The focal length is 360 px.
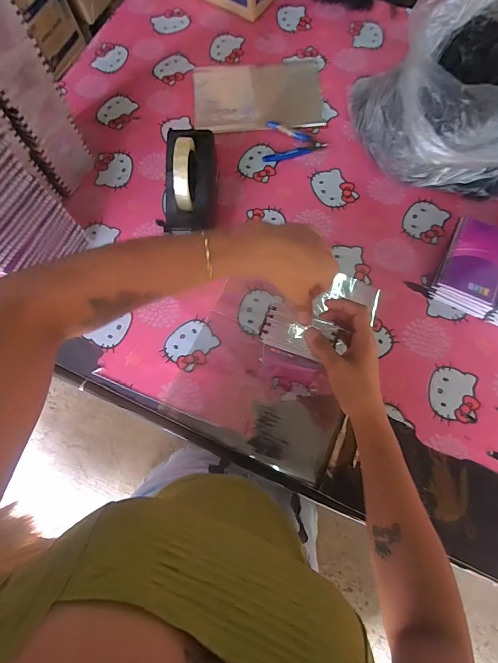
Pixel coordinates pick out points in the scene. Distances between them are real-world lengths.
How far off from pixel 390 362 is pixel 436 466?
160 millimetres

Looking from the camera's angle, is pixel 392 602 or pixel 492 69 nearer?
pixel 392 602

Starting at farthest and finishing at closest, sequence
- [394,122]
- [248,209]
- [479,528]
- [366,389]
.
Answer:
[248,209] > [394,122] > [479,528] > [366,389]

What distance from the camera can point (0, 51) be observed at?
46.3cm

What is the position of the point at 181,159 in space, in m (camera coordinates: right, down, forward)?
(-0.099, -0.253, 0.527)

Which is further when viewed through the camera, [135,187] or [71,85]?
[71,85]

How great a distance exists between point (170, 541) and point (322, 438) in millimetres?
338

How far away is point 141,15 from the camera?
82.5 centimetres

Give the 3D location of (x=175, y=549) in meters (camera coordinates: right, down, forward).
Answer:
(-0.047, 0.139, 0.228)

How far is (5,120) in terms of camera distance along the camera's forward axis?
509 mm

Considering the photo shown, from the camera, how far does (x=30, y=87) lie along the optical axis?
51.9cm

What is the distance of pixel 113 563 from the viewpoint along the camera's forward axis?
0.673 ft

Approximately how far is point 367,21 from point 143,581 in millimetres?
1058

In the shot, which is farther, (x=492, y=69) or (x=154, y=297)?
(x=492, y=69)

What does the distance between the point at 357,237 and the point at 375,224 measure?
44 mm

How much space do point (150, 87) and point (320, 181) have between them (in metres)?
0.428

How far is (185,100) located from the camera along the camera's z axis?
74.7cm

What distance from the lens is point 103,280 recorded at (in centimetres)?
29.5

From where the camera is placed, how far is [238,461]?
21.41 inches

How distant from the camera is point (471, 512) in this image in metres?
0.504

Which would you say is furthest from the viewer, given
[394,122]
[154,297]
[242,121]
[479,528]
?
[242,121]

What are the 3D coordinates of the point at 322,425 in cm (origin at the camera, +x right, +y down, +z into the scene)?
(11.0, 14.0, 53.4)

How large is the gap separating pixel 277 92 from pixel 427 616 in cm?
108.9
